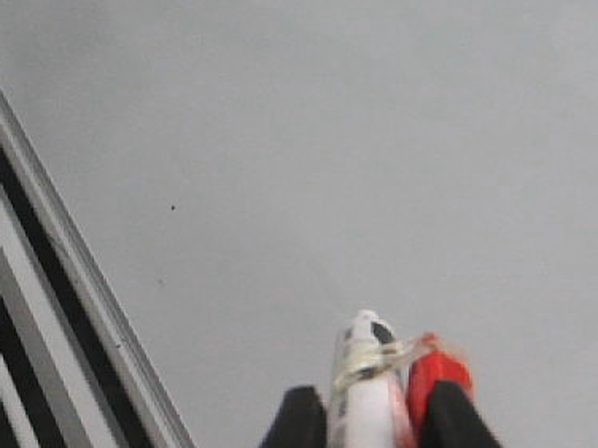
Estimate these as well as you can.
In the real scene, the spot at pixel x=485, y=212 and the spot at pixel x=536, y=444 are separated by 8.0 cm, point to point.
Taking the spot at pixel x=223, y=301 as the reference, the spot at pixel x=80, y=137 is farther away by 9.7 cm.
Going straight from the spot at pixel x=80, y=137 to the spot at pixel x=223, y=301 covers 15.5 cm.
